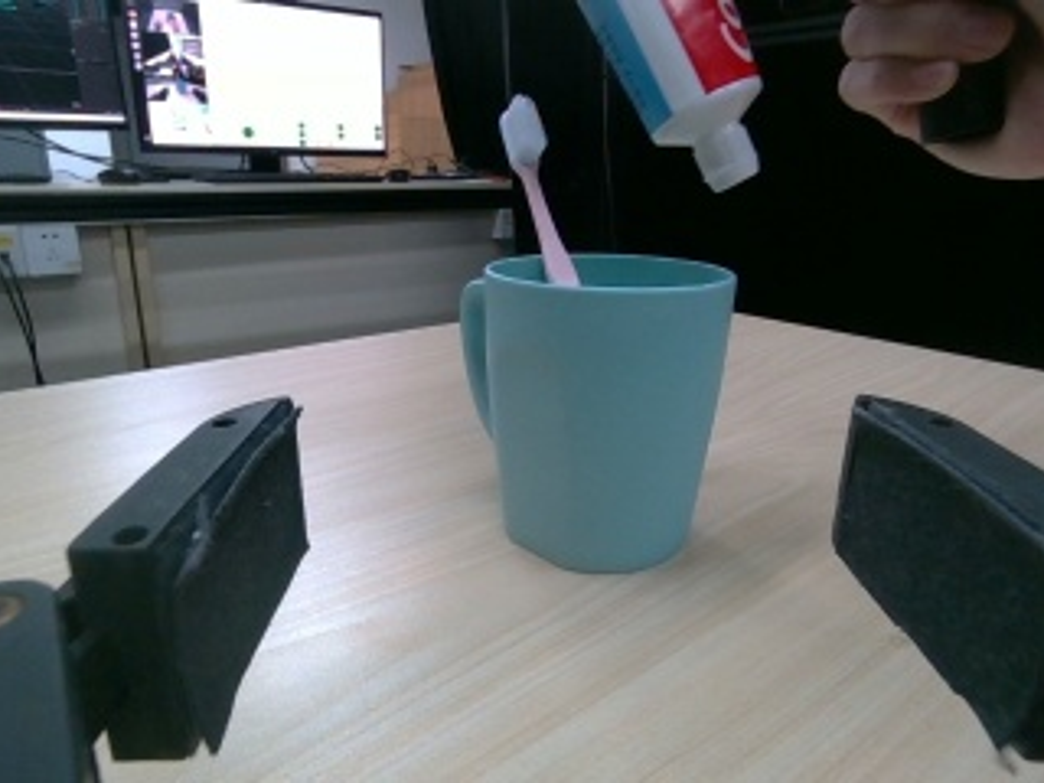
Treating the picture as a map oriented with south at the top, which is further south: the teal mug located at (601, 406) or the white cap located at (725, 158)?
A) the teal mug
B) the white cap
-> B) the white cap
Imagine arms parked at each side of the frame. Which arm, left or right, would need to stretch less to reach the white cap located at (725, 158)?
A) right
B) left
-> A) right
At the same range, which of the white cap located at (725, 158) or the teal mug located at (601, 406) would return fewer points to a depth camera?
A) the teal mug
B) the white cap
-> B) the white cap
